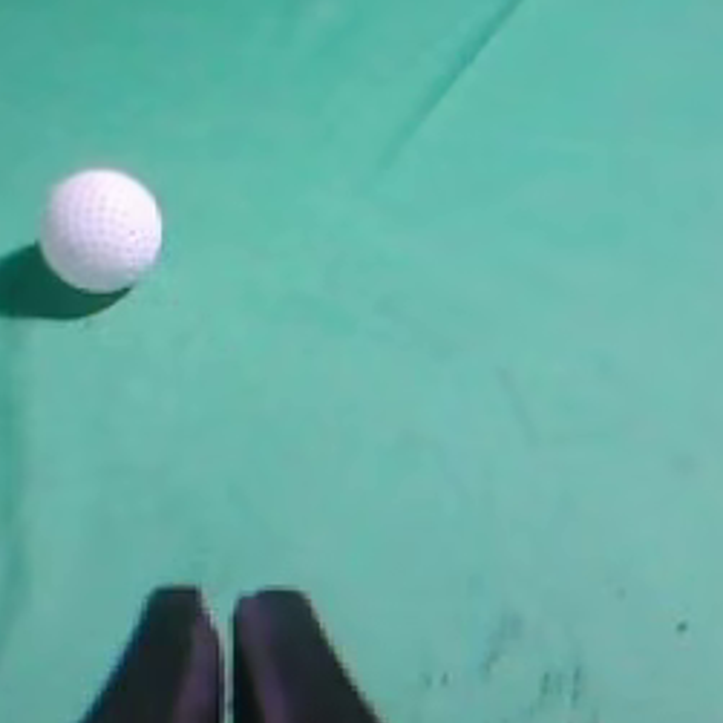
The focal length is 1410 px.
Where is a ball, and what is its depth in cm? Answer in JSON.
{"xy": [99, 228], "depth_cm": 44.0}
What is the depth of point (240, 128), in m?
0.522
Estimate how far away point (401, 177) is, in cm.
49.5
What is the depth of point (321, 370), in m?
0.433
